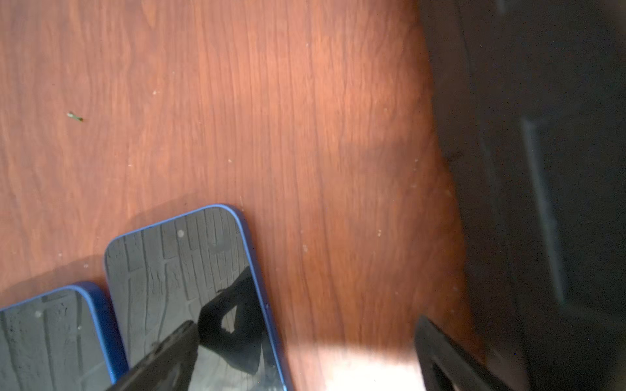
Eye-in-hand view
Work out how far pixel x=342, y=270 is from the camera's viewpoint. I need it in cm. It's roughly 10.7 centimeters from the lens.
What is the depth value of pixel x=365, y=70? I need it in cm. Pixel x=365, y=70 sits about 11.0 centimeters away.
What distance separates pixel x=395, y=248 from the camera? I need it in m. 0.105 meters, roughly.
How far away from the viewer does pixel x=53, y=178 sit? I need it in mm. 122 millimeters, roughly.
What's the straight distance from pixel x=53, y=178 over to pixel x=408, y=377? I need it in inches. Straight line: 8.3 inches.
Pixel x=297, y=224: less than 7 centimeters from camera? no
